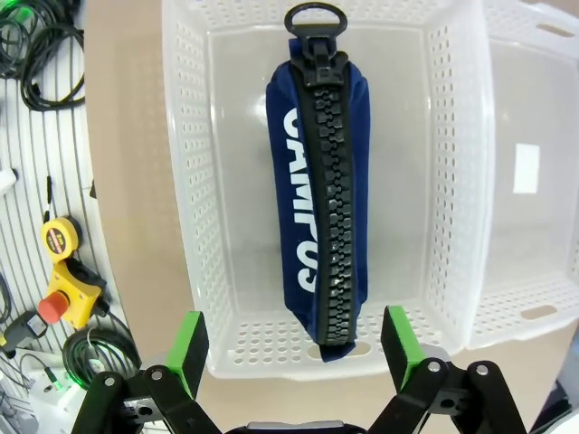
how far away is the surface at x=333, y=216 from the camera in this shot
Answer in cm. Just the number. 18.4
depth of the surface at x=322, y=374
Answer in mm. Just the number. 240
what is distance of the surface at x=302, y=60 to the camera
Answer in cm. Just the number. 18.2
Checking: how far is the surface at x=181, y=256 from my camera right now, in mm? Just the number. 293
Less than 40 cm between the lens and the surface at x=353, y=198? yes
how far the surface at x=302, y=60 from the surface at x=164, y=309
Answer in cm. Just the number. 26.3
